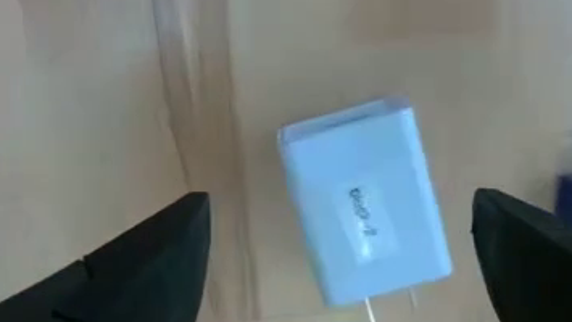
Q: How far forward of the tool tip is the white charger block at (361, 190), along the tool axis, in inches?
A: 1.0in
